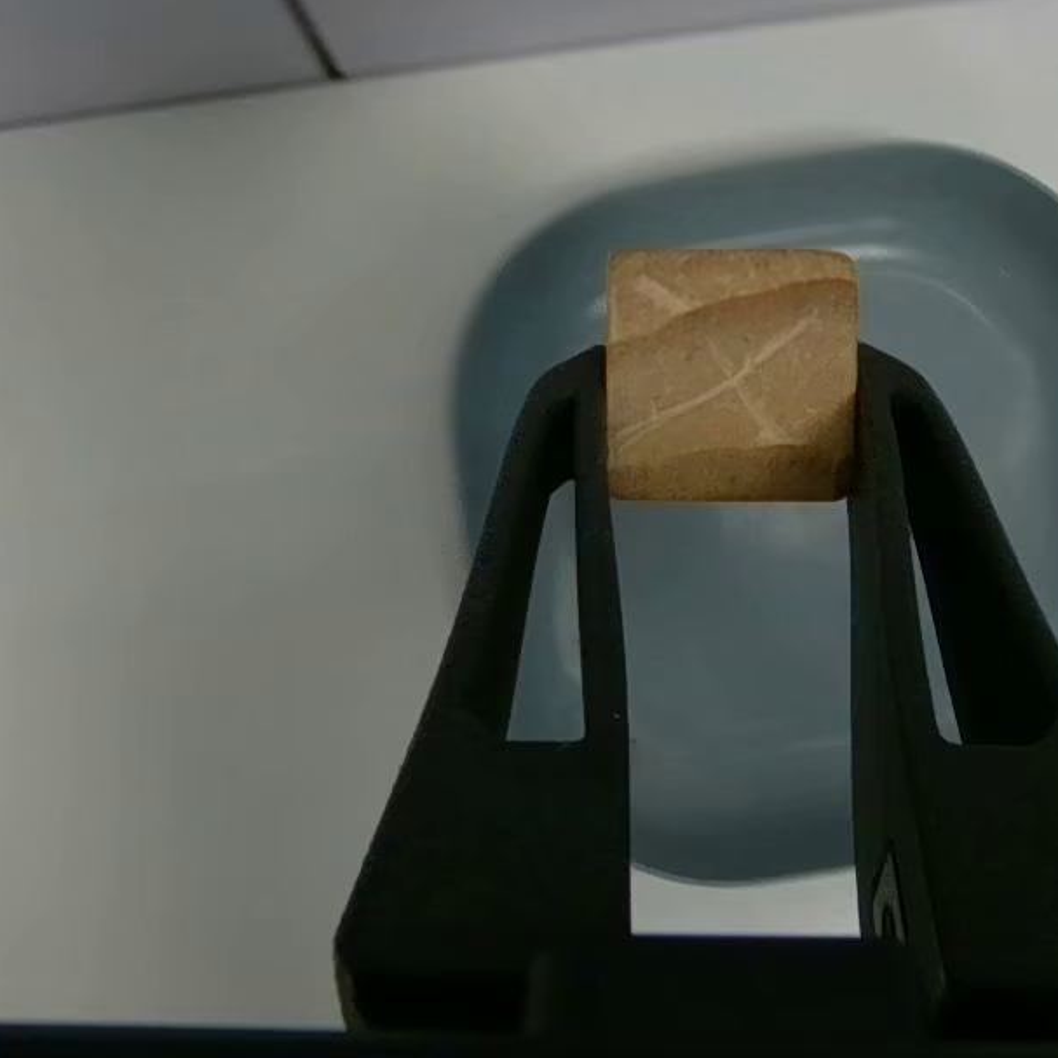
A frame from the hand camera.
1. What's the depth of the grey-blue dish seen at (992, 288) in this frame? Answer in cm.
24.0 centimetres.
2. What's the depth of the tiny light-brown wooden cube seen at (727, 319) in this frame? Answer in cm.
11.1 centimetres.
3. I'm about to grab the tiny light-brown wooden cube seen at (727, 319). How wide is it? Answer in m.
0.024 metres.
